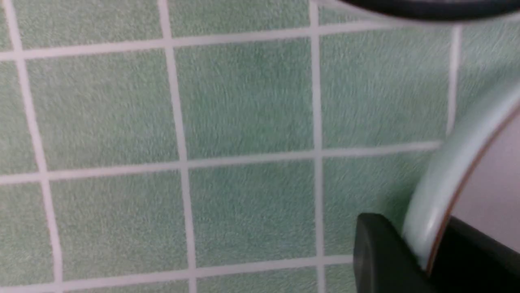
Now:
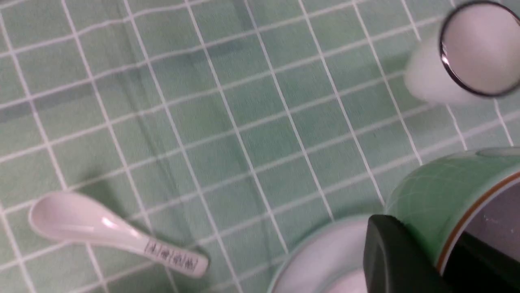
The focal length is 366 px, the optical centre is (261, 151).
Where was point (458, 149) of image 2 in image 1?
out of view
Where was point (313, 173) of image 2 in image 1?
out of view
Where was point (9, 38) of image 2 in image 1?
out of view
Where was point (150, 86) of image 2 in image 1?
out of view
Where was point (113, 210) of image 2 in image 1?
out of view
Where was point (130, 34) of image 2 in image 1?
out of view
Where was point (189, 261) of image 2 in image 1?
out of view
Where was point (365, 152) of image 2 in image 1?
out of view
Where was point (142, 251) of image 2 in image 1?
out of view
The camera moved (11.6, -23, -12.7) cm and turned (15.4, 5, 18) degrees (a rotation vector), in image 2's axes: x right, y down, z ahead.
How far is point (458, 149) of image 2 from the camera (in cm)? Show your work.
Same point in image 1: out of view, so can't triangulate
Depth by eye ~ 33.0 cm
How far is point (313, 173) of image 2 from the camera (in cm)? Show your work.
Same point in image 1: out of view, so can't triangulate
Depth by eye ~ 30.5 cm
